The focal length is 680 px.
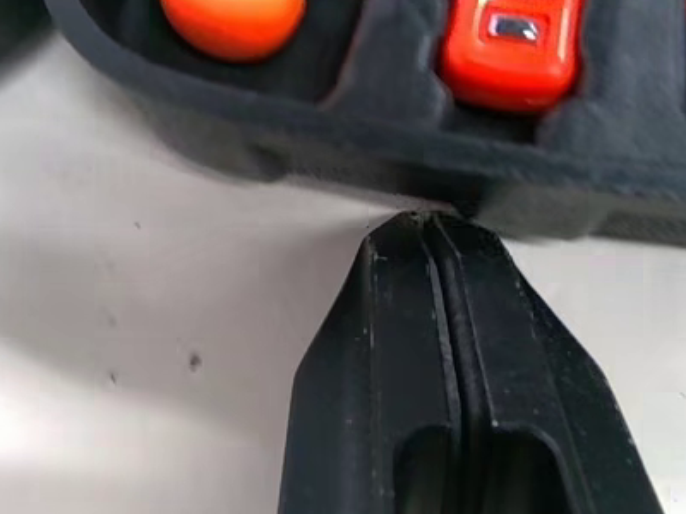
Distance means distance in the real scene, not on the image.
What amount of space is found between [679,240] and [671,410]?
0.023 m

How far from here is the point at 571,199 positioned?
0.241ft

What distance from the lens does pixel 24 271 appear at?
0.102 m

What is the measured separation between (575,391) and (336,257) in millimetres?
43

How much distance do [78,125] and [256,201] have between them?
0.032 metres

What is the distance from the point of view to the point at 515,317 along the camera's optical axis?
72mm

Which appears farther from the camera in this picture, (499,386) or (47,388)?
(47,388)

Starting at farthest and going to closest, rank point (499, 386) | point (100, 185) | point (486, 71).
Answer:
point (100, 185) > point (486, 71) > point (499, 386)

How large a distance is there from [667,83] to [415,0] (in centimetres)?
3.3

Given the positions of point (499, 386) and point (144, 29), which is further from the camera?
point (144, 29)

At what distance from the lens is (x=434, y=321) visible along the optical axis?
0.233 ft

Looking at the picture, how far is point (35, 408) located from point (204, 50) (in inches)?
2.17

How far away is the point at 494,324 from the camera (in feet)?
0.229

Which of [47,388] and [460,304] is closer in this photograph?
[460,304]

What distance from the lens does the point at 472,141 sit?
71 mm

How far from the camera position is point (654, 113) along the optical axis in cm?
7.8

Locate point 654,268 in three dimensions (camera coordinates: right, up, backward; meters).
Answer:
(0.044, -0.002, -0.095)

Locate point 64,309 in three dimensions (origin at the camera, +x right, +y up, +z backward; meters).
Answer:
(-0.040, -0.007, -0.100)

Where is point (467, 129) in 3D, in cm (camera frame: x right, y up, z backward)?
(1.6, 1.7, -8.8)

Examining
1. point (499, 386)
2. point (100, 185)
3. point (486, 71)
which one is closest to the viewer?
point (499, 386)

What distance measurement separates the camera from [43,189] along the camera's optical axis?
10.6cm

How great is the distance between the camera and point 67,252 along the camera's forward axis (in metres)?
0.103
